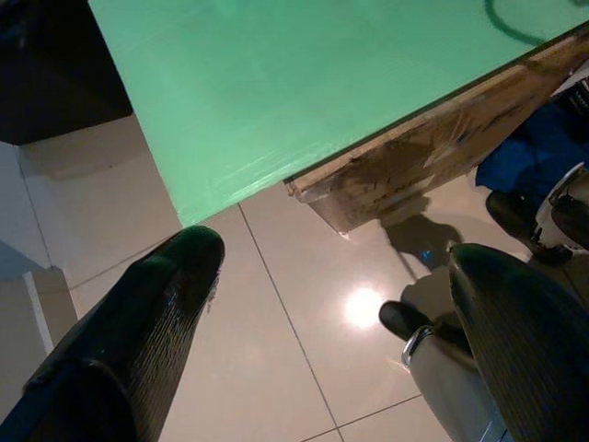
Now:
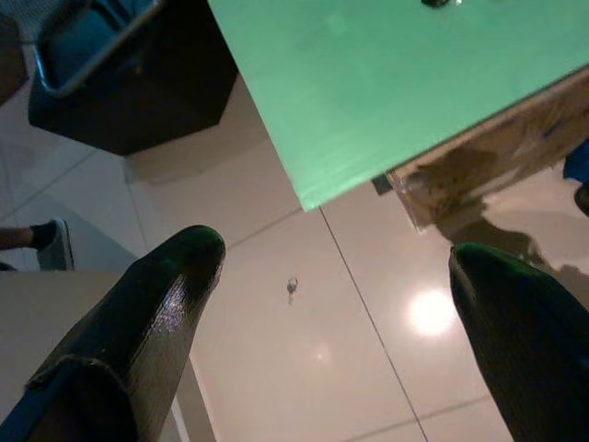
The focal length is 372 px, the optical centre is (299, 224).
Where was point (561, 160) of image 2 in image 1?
[474, 168]
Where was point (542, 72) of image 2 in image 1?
[445, 79]
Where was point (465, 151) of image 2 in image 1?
[372, 159]
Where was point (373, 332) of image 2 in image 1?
[294, 340]
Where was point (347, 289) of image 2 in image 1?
[268, 295]
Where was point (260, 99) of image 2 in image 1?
[136, 91]
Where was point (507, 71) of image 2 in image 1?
[410, 75]
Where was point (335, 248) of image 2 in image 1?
[256, 252]
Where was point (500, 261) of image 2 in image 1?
on the gripper
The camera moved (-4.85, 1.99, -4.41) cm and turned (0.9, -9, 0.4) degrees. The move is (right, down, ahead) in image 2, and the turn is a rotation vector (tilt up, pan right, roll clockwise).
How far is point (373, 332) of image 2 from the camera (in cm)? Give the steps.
In image 1: (294, 340)
Lens distortion: small
Corrected for the turn = (294, 340) rotated by (-0.9, 9, -0.4) degrees = (354, 348)
Parallax in x = 354 - 373 = -19 px
Pixels from centre = 354 - 299 = 55 px
Depth = (focal length · move right - pixels from centre · move ahead) / parallax = (372 · (-4.85) - 55 · (-4.41)) / (-19) = (-1804.2 - (-242.55)) / (-19) = -1561.65 / (-19) = 82.2 cm
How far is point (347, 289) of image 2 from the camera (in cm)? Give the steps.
In image 1: (268, 295)
Lens distortion: small
Corrected for the turn = (268, 295) rotated by (-0.9, 9, -0.4) degrees = (327, 301)
Parallax in x = 327 - 347 = -20 px
Pixels from centre = 327 - 299 = 28 px
Depth = (focal length · move right - pixels from centre · move ahead) / parallax = (372 · (-4.85) - 28 · (-4.41)) / (-20) = (-1804.2 - (-123.48)) / (-20) = -1680.72 / (-20) = 84.0 cm
